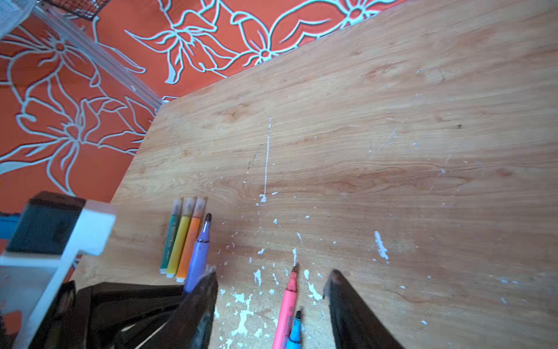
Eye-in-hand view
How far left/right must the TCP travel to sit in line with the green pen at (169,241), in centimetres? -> 19.2 centimetres left.
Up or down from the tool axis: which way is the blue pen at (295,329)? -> Down.
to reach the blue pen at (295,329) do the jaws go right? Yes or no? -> Yes.
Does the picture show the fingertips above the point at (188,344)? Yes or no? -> Yes.
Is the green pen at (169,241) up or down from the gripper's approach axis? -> Down.
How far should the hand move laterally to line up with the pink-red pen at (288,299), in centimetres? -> 2.0 centimetres right.
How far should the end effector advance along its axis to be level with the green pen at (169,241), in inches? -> 8.4 inches.
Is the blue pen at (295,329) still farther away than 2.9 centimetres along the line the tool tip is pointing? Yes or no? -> Yes.
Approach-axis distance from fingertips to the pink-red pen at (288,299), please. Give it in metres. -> 0.076 metres.
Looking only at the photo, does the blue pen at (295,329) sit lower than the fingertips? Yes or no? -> Yes.
